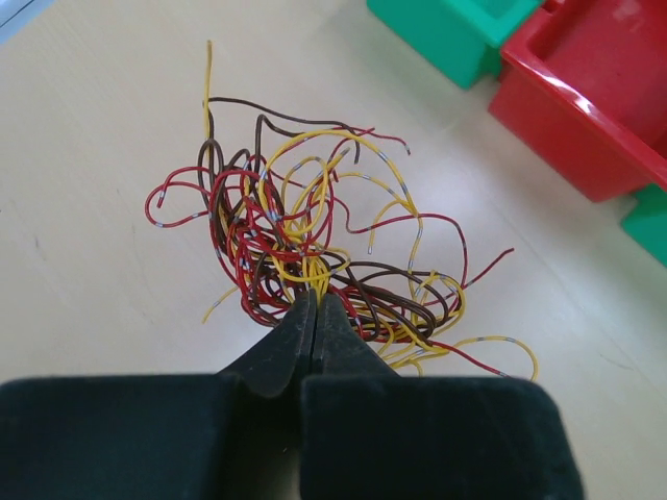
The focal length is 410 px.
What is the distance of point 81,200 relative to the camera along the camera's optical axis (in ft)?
1.018

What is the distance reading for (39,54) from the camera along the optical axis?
0.324 metres

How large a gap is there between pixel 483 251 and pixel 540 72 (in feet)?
0.385

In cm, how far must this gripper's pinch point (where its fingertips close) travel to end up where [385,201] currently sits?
15.7

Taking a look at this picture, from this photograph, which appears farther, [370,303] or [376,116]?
[376,116]

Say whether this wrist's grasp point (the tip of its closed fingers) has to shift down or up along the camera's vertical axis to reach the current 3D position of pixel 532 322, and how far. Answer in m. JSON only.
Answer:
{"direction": "down", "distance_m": 0.029}

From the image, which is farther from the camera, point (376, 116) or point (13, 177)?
point (13, 177)

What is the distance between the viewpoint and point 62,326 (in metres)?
0.304

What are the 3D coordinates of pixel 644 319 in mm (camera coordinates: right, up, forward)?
(207, -43, 271)

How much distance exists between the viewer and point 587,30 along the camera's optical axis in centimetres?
28.7

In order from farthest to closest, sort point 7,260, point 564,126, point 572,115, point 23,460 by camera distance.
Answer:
1. point 7,260
2. point 564,126
3. point 572,115
4. point 23,460

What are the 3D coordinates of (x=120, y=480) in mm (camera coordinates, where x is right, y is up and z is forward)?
(-16, -17, 30)

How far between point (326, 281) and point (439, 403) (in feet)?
0.382

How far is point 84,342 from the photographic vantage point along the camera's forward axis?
30.1 centimetres

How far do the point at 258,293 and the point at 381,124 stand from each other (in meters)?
0.186

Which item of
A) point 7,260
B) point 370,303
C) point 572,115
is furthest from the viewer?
point 7,260

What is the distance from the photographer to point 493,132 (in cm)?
28.8

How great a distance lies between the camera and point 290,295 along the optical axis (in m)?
0.155

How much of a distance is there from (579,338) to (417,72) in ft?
0.716

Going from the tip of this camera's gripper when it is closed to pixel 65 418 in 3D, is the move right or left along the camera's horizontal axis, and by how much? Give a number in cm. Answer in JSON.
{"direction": "left", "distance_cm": 1.6}

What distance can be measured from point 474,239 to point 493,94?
10.6 cm

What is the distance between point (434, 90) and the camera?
0.966 ft

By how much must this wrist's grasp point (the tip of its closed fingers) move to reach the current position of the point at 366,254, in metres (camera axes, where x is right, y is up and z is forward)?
(0.027, 0.017, 0.139)

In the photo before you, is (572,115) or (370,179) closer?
(572,115)

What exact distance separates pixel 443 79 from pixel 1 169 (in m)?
0.348

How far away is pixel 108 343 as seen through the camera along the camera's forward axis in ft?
0.983

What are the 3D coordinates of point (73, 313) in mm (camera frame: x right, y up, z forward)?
(-198, -43, 304)
